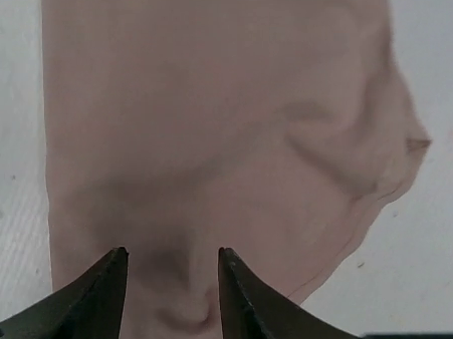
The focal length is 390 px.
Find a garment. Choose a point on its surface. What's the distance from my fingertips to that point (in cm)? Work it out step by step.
Where the fingertips would meet: at (173, 253), depth ≈ 14.8 cm
Garment: at (230, 105), depth ≈ 18.7 cm
Forward = object depth - fingertip depth = 18.7 - 14.8 = 3.9 cm
Right of the fingertips ≈ 2.5 cm
Down from the fingertips ≈ -6.4 cm
Straight-line distance = √(forward² + right² + down²) = √(3.9² + 2.5² + (-6.4)²) = 7.9 cm
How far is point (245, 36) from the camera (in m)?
0.18
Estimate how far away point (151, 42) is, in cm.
17.6
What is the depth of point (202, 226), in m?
0.19
